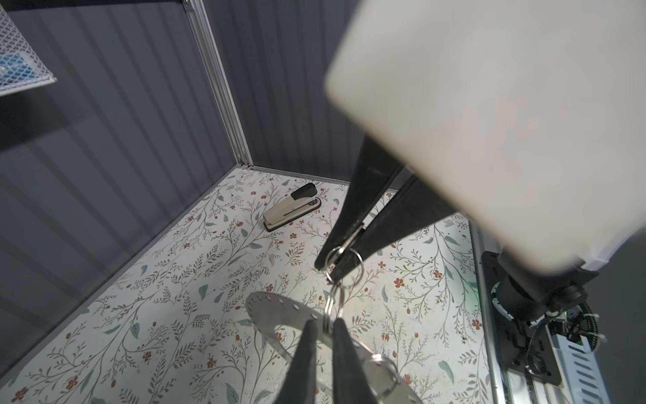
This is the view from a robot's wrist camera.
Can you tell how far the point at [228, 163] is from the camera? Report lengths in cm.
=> The point at [228, 163] appears at a camera distance of 80.1 cm.
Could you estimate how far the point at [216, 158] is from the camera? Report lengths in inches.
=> The point at [216, 158] is at a depth of 29.3 in.
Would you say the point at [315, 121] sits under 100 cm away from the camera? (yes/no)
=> yes
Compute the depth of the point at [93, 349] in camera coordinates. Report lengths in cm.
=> Measured from the camera, the point at [93, 349] is 38.8 cm away.
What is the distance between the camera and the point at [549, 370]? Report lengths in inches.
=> The camera is separated from the point at [549, 370] by 12.3 in.
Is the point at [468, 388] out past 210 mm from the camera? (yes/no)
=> yes
